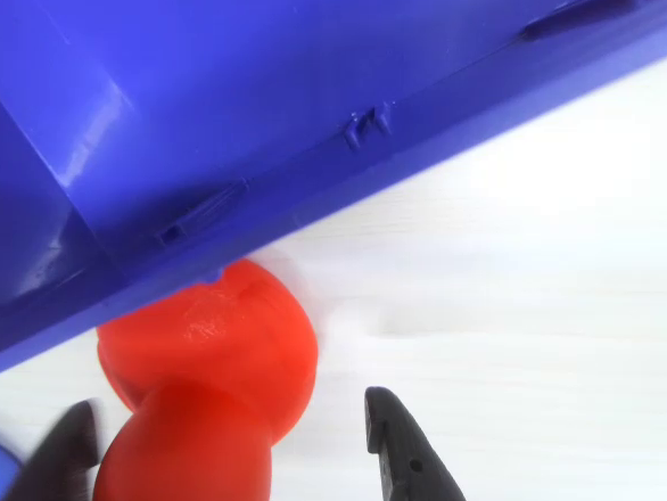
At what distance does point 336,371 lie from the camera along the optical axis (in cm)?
12.1

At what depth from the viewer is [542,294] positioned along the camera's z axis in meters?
0.115

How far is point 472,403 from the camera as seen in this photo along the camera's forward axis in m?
0.119

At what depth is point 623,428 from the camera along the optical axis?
11.7 centimetres

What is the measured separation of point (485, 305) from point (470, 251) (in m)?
0.016

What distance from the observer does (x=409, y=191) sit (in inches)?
4.50

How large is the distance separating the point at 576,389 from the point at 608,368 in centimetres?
1.0

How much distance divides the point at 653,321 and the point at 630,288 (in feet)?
0.038

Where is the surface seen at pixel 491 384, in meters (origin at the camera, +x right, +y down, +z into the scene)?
(0.045, 0.039, 0.118)

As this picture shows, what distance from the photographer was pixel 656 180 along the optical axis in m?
0.109

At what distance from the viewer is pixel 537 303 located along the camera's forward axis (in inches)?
4.54

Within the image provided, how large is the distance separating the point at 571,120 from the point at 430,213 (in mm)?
40

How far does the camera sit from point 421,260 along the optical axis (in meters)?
0.117

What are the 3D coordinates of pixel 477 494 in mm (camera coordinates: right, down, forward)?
(44, 74, 121)
